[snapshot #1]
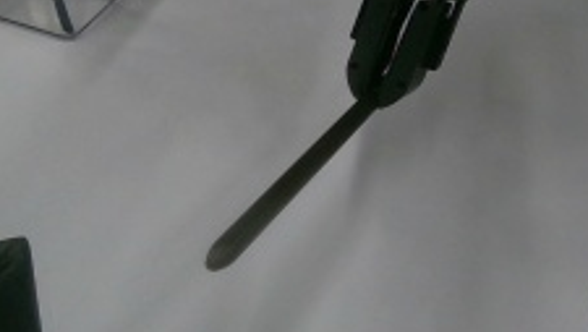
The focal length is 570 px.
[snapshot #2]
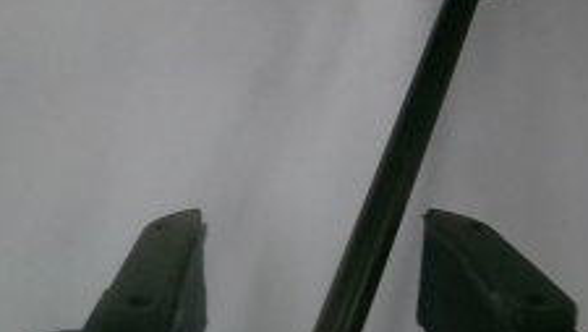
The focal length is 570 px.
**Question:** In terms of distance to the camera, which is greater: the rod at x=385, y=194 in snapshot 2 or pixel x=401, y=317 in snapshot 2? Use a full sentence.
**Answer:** Between the rod at x=385, y=194 in snapshot 2 and pixel x=401, y=317 in snapshot 2, the object deeper in the scene is pixel x=401, y=317 in snapshot 2.

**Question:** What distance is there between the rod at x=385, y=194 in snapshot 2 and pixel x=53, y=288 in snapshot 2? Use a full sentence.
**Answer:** The rod at x=385, y=194 in snapshot 2 and pixel x=53, y=288 in snapshot 2 are 4.0 inches apart.

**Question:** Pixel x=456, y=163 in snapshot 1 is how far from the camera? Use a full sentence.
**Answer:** Relative to the camera, pixel x=456, y=163 in snapshot 1 sits at a depth of 10.3 inches.

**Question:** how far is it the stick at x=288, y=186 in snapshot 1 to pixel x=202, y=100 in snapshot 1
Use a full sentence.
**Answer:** The straight-line distance between the stick at x=288, y=186 in snapshot 1 and pixel x=202, y=100 in snapshot 1 is 4.5 inches.

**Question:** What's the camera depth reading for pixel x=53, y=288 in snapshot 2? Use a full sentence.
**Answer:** The distance between the camera and pixel x=53, y=288 in snapshot 2 comes out to 6.0 inches.

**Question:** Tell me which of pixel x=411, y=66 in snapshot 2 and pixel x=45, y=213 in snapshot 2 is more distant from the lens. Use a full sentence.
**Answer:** Of the two, pixel x=411, y=66 in snapshot 2 and pixel x=45, y=213 in snapshot 2, the farther is pixel x=411, y=66 in snapshot 2.

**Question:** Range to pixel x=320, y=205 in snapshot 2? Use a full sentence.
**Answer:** Along the camera's viewing axis, pixel x=320, y=205 in snapshot 2 is 6.7 inches out.

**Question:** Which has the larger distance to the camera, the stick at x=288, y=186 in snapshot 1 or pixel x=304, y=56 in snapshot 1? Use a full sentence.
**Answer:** Of the stick at x=288, y=186 in snapshot 1 and pixel x=304, y=56 in snapshot 1, the more distant from the viewpoint is pixel x=304, y=56 in snapshot 1.

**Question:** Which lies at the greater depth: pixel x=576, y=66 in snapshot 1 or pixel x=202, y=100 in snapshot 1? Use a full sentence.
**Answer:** Between pixel x=576, y=66 in snapshot 1 and pixel x=202, y=100 in snapshot 1, the greater distance from the camera belongs to pixel x=576, y=66 in snapshot 1.

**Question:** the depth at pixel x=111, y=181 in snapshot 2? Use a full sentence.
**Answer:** Pixel x=111, y=181 in snapshot 2 lies at roughly 6.6 inches from the camera.

